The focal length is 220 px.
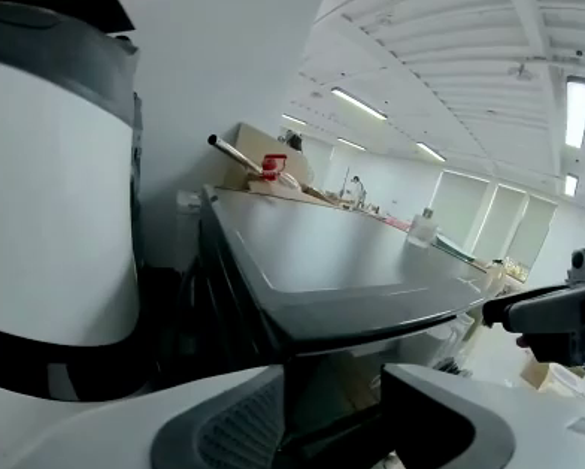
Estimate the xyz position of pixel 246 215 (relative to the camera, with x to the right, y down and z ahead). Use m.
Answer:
(-0.075, -0.031, 0.375)

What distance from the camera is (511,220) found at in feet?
13.310

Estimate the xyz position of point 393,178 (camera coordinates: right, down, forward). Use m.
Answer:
(2.793, -1.647, 5.927)

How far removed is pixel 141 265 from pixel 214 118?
0.945m

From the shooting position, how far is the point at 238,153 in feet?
2.782

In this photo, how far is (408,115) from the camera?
12.543 feet

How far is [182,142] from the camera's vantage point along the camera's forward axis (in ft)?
4.345

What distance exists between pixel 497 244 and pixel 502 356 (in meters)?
3.941

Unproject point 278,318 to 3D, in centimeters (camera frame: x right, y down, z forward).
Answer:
(-1.0, 5.4, 14.1)

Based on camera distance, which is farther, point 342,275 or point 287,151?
point 287,151

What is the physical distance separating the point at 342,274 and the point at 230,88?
1510 mm

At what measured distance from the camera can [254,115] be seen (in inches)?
57.30

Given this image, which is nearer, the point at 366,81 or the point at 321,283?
the point at 321,283

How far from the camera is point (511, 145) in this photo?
276.8 centimetres

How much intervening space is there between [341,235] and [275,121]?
1.400 m

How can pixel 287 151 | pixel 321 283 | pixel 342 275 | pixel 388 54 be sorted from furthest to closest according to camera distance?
pixel 388 54 > pixel 287 151 > pixel 342 275 > pixel 321 283

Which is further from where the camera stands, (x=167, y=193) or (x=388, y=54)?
(x=388, y=54)

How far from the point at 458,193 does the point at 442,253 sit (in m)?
6.214

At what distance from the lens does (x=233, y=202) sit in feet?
1.475

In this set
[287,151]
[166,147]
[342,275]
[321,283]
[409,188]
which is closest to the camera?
[321,283]

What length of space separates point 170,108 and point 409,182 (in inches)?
233.79

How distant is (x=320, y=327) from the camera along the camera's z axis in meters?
0.136

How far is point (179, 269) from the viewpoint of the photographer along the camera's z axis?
108.0 centimetres
